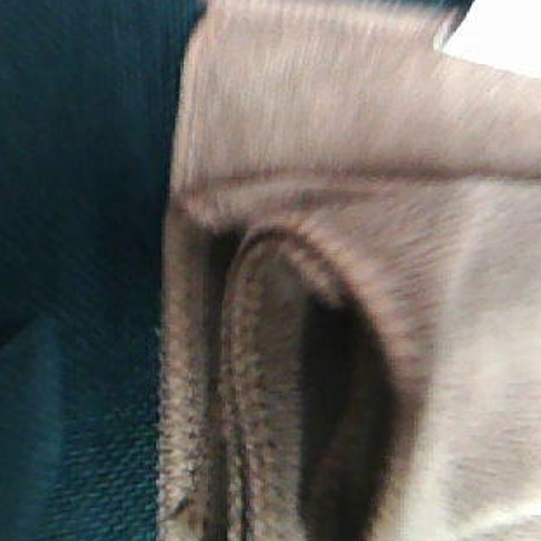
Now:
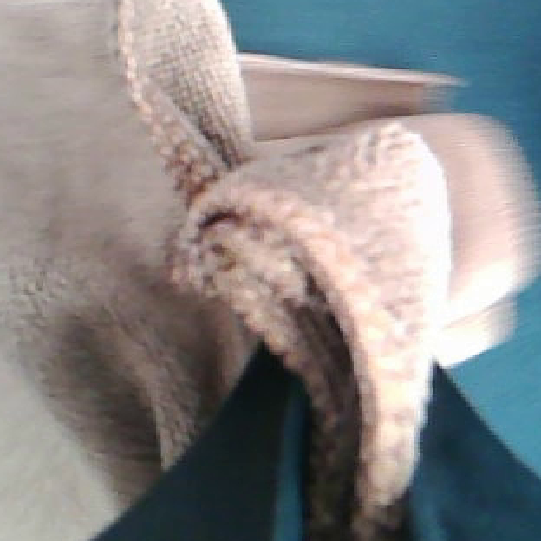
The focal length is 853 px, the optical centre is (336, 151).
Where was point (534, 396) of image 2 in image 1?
out of view
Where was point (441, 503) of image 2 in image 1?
on the gripper
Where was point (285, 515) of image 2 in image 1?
on the gripper
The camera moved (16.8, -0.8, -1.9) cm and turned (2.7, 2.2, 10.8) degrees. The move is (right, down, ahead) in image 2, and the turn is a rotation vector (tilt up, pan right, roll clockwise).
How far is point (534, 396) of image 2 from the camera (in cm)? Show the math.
In image 1: out of view, so can't triangulate
Estimated depth ~ 30.3 cm
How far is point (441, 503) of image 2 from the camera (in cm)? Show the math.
In image 1: it moves with the camera, so can't triangulate
Estimated depth ~ 7.3 cm
